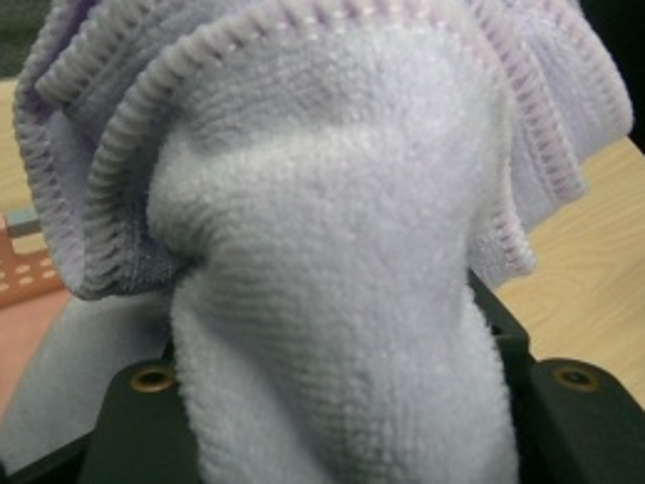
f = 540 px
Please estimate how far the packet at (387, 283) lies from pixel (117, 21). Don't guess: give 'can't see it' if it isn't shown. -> can't see it
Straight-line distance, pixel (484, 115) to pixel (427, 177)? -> approx. 16 millimeters
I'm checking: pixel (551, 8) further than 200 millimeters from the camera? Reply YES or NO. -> NO
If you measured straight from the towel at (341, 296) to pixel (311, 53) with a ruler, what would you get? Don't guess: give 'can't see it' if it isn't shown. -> approx. 30 millimeters
